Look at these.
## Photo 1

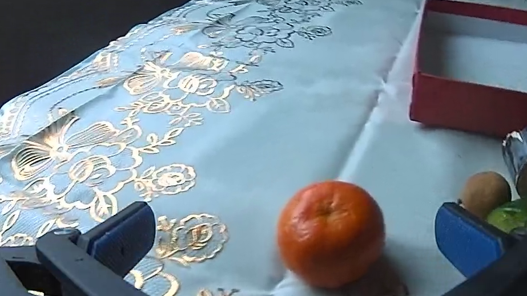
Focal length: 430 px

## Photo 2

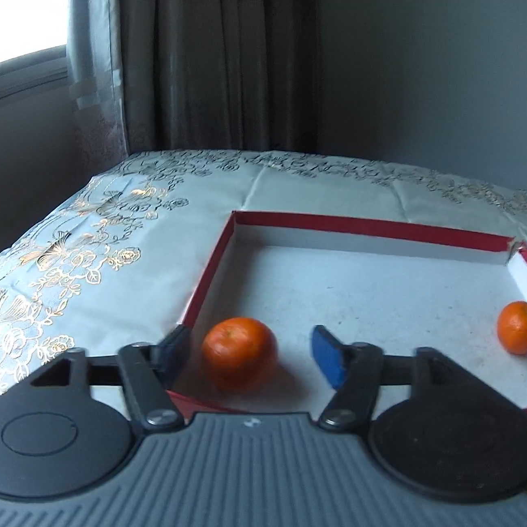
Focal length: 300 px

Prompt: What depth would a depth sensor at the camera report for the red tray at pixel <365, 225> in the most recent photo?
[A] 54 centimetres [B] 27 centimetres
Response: B

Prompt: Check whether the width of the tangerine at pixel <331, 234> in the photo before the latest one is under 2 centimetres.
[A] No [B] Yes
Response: A

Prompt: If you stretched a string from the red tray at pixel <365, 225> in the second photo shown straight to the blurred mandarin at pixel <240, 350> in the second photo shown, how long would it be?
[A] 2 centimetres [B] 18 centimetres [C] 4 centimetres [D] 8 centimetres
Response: B

